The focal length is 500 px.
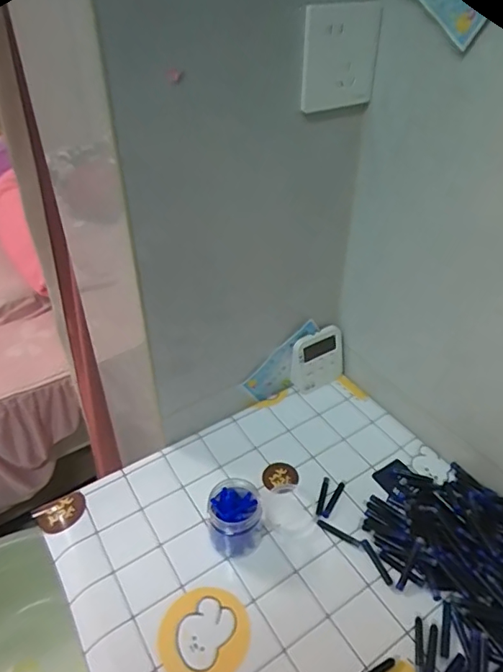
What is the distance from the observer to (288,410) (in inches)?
25.45

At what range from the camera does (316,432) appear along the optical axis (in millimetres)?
615

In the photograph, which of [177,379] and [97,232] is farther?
[97,232]

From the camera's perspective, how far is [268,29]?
1.392 ft

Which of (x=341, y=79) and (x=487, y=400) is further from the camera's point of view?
(x=487, y=400)

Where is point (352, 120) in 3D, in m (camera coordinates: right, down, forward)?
(0.104, -0.222, 0.507)

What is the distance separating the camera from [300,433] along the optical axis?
0.614 metres

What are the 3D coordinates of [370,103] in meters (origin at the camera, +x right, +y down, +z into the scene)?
(0.122, -0.237, 0.499)

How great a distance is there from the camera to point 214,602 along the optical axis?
1.500 ft

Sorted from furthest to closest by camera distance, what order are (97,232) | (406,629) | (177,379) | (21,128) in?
(97,232)
(21,128)
(177,379)
(406,629)

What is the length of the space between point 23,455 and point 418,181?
3.053ft

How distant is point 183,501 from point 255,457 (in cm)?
9.8

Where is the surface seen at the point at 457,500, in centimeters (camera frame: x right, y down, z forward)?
(21.4, 17.0, 51.6)

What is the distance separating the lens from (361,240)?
60.1 cm

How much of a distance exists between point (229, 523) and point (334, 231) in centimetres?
35.9

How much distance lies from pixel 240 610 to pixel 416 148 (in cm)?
46.6

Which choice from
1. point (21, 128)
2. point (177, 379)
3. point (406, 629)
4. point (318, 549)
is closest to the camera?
point (406, 629)

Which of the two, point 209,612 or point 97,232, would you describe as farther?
point 97,232

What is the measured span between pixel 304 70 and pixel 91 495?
476mm

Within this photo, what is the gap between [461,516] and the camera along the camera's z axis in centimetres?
50.5

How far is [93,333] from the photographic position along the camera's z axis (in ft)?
3.886

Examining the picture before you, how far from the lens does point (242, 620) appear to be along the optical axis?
44.7cm

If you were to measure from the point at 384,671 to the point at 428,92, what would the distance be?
49.9 cm
